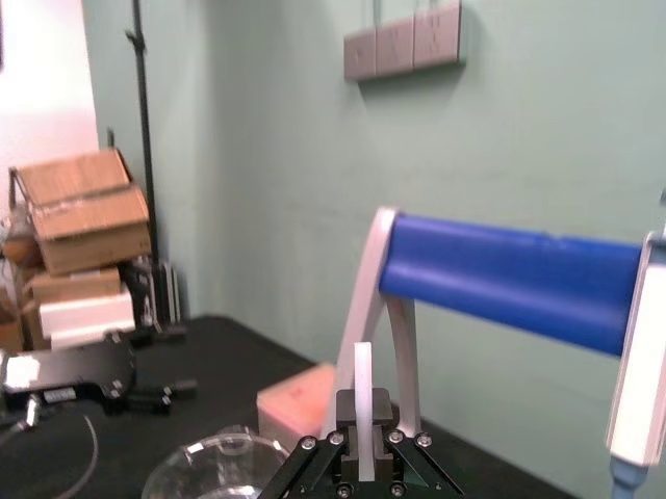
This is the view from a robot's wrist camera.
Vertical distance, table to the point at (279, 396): 5.6 centimetres
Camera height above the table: 31.3 centimetres
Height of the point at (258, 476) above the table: 8.9 centimetres
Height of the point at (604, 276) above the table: 25.1 centimetres
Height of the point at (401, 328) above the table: 15.3 centimetres
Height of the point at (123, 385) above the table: 11.9 centimetres
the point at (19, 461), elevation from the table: 0.0 centimetres
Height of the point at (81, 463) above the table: 0.0 centimetres
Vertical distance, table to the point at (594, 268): 25.4 centimetres
